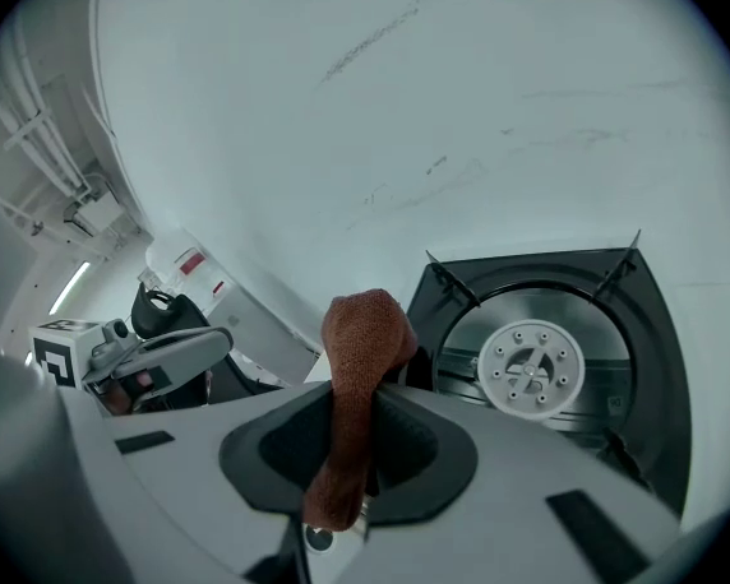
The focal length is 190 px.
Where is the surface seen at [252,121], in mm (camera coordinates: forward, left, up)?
(194, 160, 247)

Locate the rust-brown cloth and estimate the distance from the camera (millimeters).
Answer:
[360, 338], 100 millimeters

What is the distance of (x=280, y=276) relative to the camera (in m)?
0.573

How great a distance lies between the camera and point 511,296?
0.437 feet

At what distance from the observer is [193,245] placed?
81.6 cm

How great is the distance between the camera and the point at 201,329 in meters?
0.145

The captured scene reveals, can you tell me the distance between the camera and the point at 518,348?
4.36 inches

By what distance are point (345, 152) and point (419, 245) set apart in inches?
5.88

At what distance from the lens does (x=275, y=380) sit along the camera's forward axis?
1.142 metres

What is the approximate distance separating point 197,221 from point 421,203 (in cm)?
87.3

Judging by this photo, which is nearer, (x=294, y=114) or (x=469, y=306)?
(x=469, y=306)

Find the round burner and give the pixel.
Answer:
[528,367]

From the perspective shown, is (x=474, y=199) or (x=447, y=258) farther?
(x=447, y=258)

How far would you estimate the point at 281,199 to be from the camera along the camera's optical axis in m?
0.302

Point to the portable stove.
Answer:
[651,343]

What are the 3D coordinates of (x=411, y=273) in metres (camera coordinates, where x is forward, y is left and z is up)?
(0.297, -0.073, 0.029)

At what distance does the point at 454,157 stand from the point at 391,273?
0.653 ft

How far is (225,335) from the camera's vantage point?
14.7cm

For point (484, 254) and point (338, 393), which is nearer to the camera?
point (338, 393)

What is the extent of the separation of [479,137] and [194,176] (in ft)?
2.073
